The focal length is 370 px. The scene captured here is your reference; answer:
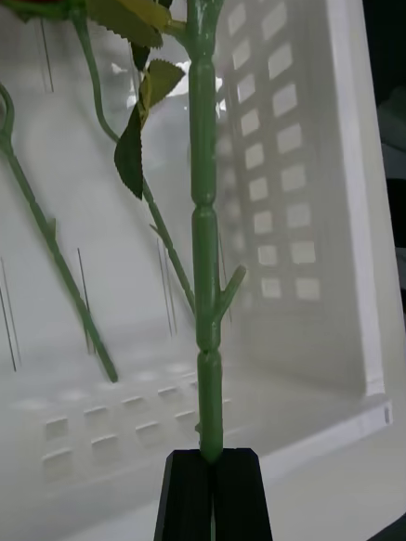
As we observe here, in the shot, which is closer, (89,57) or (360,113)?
(89,57)

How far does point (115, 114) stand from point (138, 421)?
204 mm

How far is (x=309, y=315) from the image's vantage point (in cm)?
24.3

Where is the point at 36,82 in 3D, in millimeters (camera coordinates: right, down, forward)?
(-106, -121, 234)

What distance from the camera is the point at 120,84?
0.834 ft

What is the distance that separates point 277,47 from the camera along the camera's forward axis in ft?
0.766

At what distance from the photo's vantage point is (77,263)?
244mm

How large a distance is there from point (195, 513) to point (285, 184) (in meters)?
0.209

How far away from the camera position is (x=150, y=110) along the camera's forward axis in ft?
0.861

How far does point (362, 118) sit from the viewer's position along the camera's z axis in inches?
13.52

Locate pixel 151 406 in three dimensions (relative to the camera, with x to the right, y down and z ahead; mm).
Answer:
(-33, 90, 237)

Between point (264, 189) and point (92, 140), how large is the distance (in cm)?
12.4

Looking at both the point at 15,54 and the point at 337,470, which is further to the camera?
the point at 337,470

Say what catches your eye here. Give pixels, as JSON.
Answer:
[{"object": "knobbly green rose stem", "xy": [205, 258]}]

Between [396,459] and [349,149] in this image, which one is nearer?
[349,149]

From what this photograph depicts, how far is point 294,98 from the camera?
8.98 inches

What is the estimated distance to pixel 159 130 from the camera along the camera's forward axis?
266mm

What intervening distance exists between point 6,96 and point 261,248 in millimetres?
196
